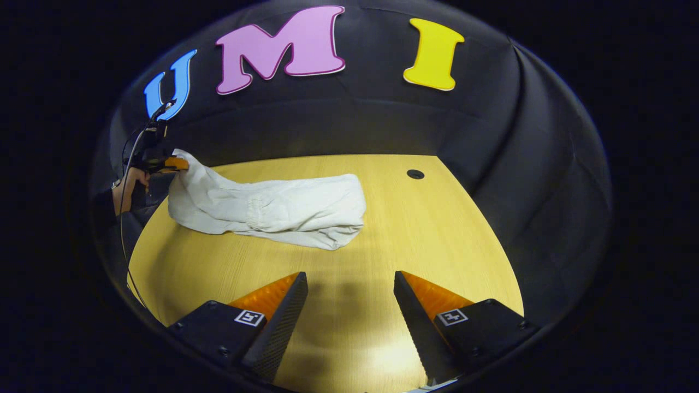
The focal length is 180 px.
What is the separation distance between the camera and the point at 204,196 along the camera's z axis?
0.392m

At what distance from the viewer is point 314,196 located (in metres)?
0.390

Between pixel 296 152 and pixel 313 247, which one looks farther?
pixel 296 152

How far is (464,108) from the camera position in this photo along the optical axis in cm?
40.3

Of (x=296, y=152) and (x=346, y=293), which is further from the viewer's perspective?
(x=296, y=152)

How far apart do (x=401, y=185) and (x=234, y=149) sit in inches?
23.40

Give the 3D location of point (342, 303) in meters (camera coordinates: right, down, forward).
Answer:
(-0.013, 0.187, 0.236)

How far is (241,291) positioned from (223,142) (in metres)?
0.568

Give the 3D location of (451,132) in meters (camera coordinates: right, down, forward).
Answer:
(0.347, -0.266, 0.491)

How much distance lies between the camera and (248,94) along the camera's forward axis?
1.153 feet

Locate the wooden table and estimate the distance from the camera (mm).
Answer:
(349, 305), 233 mm

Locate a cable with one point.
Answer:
(129, 163)

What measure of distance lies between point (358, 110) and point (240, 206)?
1.430ft

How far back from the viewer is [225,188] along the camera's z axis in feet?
1.451

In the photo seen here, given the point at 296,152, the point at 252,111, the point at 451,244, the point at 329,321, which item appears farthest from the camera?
the point at 296,152

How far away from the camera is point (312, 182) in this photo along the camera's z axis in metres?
0.445

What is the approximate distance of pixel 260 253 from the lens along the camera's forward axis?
31.1 centimetres

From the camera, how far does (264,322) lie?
2.48 inches

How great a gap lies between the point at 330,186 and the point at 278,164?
275mm
